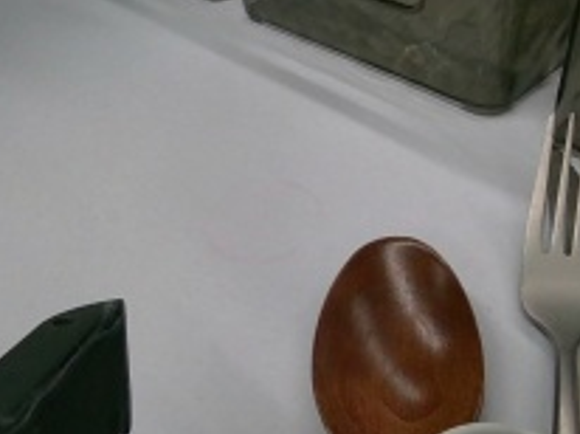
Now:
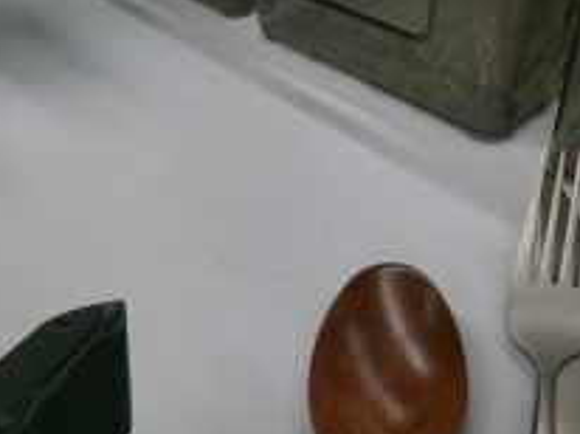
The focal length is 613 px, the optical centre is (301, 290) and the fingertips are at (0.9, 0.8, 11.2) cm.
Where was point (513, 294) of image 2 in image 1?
[524, 267]
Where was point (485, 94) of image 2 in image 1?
[483, 67]
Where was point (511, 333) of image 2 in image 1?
[524, 308]
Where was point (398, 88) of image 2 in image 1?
[391, 65]
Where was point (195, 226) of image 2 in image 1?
[185, 210]
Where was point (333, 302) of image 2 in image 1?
[335, 281]
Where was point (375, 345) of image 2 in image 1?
[382, 323]
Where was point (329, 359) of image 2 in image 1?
[333, 340]
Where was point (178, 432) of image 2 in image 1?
[174, 423]
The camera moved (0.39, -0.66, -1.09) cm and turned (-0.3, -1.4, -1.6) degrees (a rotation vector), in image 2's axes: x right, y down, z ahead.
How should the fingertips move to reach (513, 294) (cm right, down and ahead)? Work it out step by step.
Match in image 1: (524, 267)
Lens distortion: small
Without the rotation = (524, 267) rotated by (0.3, 1.4, 1.6) degrees = (542, 270)
Disparity in x = 542 - 513 = 29 px
Pixels from centre = 542 - 301 = 241 px
Depth = (focal length × move right - pixels from centre × move ahead) / disparity = (613 × 0.39 - 241 × (-1.09)) / 29 = (239.07 - (-262.69)) / 29 = 501.76 / 29 = 17.3 cm
Right of the camera = (x - centre x) × depth / focal length = (513 - 301) × 17.3 / 613 = 6.0 cm
Down from the camera = (y - centre y) × depth / focal length = (294 - 290) × 17.3 / 613 = 0.1 cm
From the fingertips = (right, down, depth) - fingertips = (6.0, 0.1, 17.3) - (0.9, 0.8, 11.2) = (5.1, -0.7, 6.1) cm
Between the fingers? no
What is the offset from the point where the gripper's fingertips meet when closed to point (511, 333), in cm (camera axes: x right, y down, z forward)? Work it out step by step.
Match in image 1: (524, 308)
Lens distortion: small
Without the rotation = (524, 308) rotated by (0.3, 1.4, 1.6) degrees = (541, 311)
Disparity in x = 541 - 511 = 30 px
Pixels from centre = 541 - 301 = 240 px
Depth = (focal length × move right - pixels from centre × move ahead) / disparity = (613 × 0.39 - 240 × (-1.09)) / 30 = (239.07 - (-261.6)) / 30 = 500.67 / 30 = 16.7 cm
Right of the camera = (x - centre x) × depth / focal length = (511 - 301) × 16.7 / 613 = 5.7 cm
Down from the camera = (y - centre y) × depth / focal length = (333 - 290) × 16.7 / 613 = 1.2 cm
From the fingertips = (right, down, depth) - fingertips = (5.7, 1.2, 16.7) - (0.9, 0.8, 11.2) = (4.8, 0.4, 5.5) cm
Between the fingers? no
